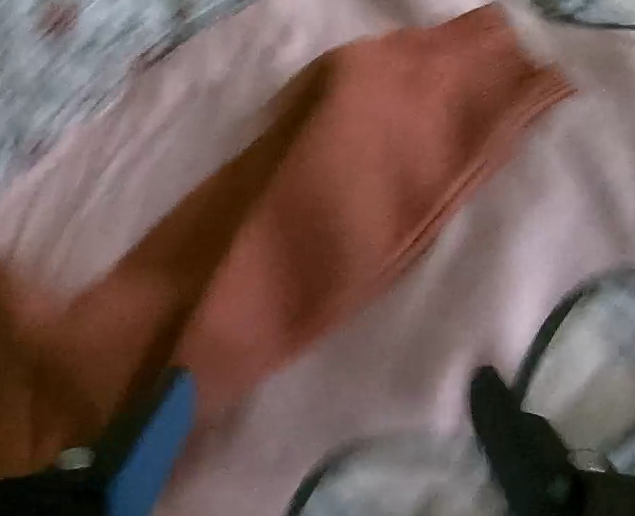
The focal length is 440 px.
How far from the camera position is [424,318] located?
0.17 meters

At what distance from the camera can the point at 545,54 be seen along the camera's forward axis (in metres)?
0.20

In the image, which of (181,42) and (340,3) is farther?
(181,42)

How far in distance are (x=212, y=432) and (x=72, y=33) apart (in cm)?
33.7

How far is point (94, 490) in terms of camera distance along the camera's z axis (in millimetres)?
63

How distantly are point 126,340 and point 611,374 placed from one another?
22.9 cm

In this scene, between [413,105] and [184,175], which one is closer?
[413,105]

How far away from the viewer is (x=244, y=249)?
19.7 centimetres

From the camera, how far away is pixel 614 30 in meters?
0.19

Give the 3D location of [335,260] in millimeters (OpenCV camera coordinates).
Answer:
(8, 1, 187)

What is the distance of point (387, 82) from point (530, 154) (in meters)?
0.08

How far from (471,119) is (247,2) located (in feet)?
0.75

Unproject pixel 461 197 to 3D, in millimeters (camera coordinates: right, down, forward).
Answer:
(63, -27, 185)

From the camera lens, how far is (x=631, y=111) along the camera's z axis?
169 millimetres

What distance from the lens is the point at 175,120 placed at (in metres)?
0.30

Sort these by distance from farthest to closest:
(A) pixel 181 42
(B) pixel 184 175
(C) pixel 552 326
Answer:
1. (A) pixel 181 42
2. (B) pixel 184 175
3. (C) pixel 552 326

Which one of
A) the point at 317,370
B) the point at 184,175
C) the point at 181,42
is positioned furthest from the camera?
the point at 181,42

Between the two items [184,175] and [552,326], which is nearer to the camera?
[552,326]

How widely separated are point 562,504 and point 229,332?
15.3cm

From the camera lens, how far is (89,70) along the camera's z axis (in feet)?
1.07

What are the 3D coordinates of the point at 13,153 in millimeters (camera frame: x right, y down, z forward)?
(-290, -100, 339)

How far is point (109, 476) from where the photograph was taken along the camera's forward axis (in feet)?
0.22

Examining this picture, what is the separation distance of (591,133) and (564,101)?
0.91 inches
